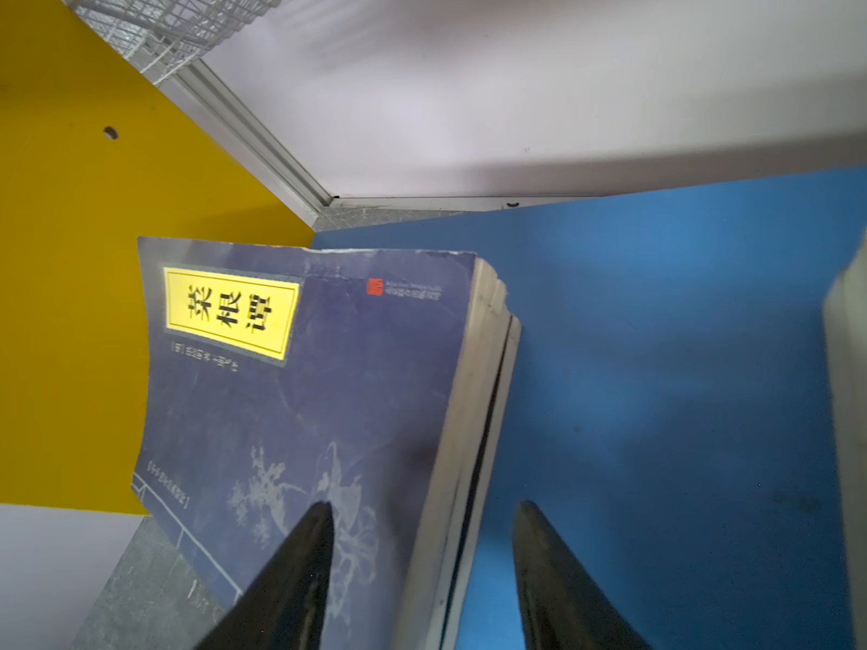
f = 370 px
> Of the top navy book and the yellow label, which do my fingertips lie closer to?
The top navy book sits closer.
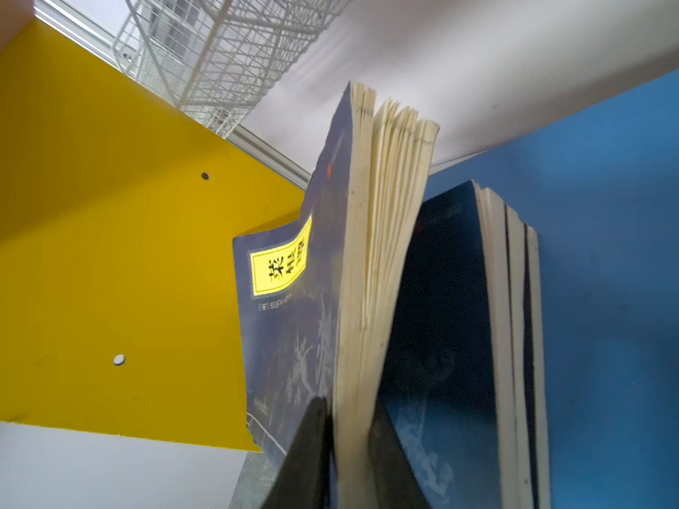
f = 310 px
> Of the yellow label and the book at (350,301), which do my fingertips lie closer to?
The book sits closer.
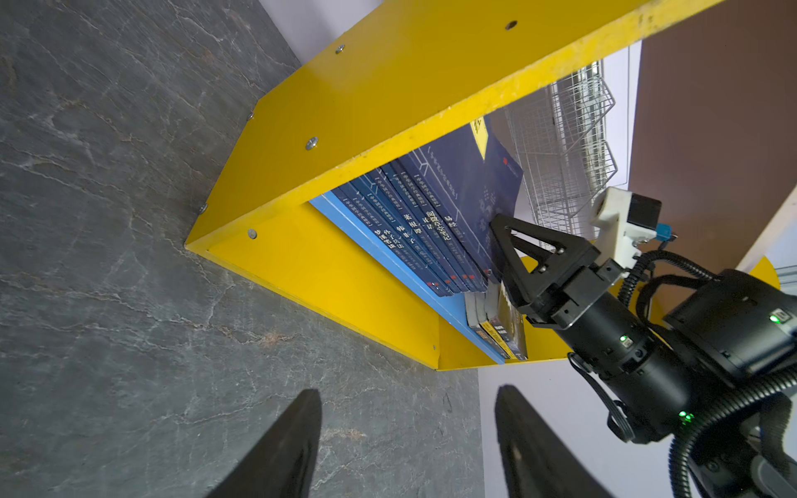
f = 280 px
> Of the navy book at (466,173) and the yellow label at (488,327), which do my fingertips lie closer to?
The navy book sits closer.
